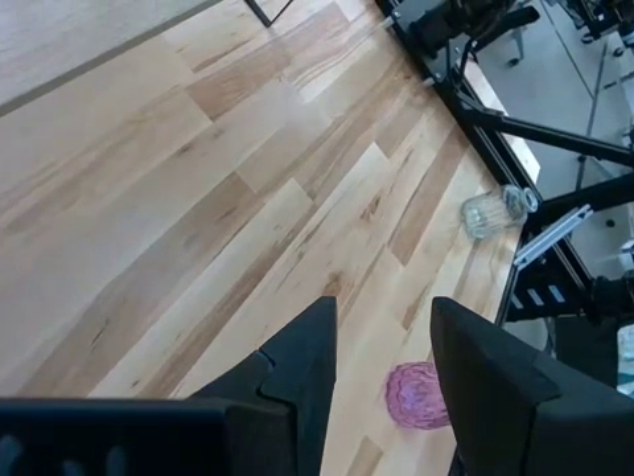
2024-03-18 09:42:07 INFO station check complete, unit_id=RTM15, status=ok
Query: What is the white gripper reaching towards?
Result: The gripper is black, and it is near a pink object.
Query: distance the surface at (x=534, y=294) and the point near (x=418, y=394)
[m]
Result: 0.516 m
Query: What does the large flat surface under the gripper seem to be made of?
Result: It seems to be made of wood.
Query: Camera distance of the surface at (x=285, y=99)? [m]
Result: 0.474 m
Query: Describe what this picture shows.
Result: A black gripper is held over a wooden surface with a pink object and a clear glass jar on it, with dark metal framework and a grey floor off to the right.
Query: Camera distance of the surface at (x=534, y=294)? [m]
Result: 0.834 m
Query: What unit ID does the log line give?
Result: The unit ID is RTM15.
